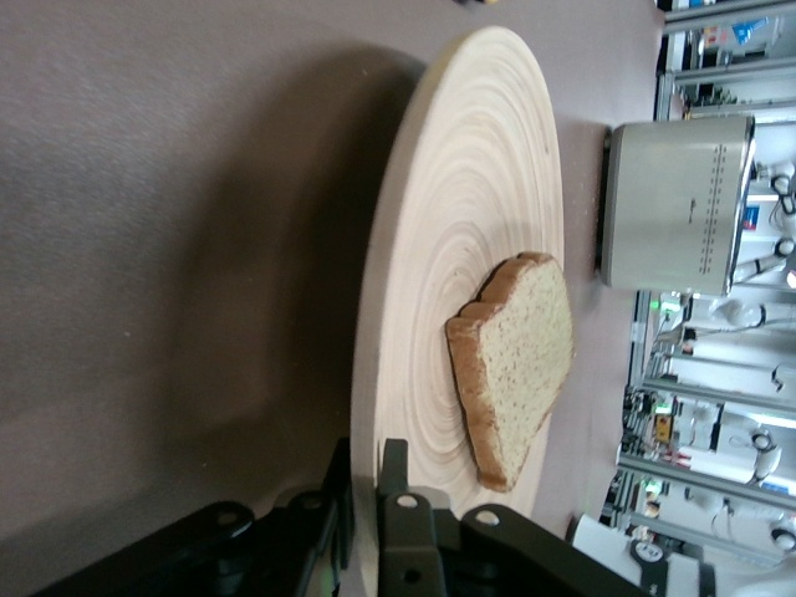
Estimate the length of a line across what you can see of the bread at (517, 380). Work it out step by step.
Physical size ≈ 12.0 cm
Endpoints: (497, 266), (530, 448)
Size in pixels = sqrt((530 - 497)^2 + (448 - 266)^2) = 185 px
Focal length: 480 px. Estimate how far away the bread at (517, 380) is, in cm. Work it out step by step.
Depth = focal length * physical size / size in pixels = 480 * 12.0 / 185 = 31.1 cm
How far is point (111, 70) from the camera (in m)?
0.119
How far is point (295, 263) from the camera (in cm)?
18.0
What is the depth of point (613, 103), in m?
0.743
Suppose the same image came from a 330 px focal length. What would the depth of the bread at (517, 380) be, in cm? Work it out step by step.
Depth = focal length * physical size / size in pixels = 330 * 12.0 / 185 = 21.4 cm
